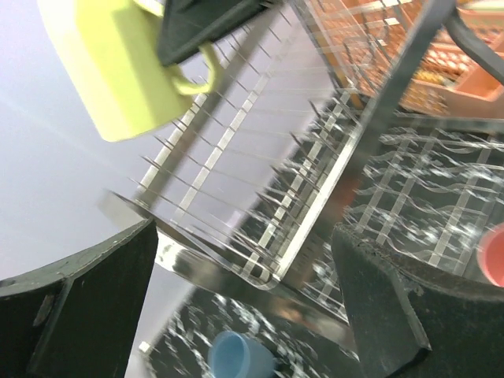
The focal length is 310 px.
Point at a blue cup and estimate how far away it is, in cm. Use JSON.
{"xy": [236, 356], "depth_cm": 53.4}
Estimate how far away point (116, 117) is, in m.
0.220
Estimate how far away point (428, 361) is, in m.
0.071
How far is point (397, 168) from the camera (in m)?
0.595
